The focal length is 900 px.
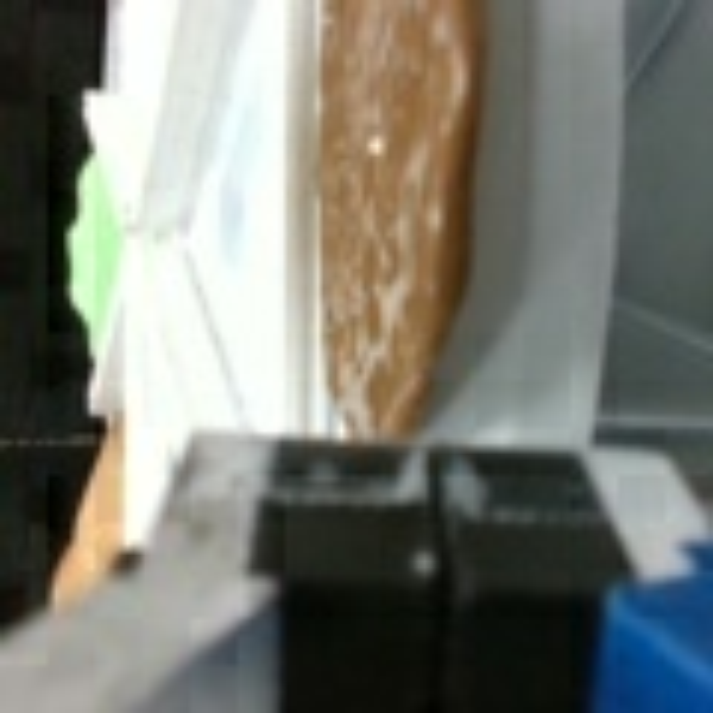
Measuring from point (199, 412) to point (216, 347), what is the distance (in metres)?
0.021

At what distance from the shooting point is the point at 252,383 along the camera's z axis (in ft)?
0.503

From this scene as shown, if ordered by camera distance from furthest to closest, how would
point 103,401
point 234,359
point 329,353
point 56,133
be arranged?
1. point 56,133
2. point 103,401
3. point 234,359
4. point 329,353

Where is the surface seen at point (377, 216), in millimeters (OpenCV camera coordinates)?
(-1, -16, 87)

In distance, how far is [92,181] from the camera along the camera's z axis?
31.7 centimetres

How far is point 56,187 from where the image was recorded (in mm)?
614

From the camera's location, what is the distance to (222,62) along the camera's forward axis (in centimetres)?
15.6

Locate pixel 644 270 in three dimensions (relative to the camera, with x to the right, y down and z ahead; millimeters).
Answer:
(57, -25, 197)

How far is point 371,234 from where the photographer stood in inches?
3.53

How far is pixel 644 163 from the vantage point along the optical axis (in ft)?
0.650

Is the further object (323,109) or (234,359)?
(234,359)

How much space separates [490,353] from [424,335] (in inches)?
0.65

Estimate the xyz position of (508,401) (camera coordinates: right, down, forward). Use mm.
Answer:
(12, 2, 87)

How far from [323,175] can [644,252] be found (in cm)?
9.7

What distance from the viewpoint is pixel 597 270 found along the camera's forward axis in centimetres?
8.6

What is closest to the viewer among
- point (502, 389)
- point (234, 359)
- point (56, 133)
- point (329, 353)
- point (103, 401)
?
point (502, 389)

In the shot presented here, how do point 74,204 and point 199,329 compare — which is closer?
point 199,329

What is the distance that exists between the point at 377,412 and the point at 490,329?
1.3 cm

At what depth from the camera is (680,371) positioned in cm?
18.5

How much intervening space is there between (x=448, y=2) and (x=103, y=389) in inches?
8.66

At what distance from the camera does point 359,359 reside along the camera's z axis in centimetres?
9.5

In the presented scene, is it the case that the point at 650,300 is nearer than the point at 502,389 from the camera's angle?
No

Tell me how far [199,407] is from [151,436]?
0.050m
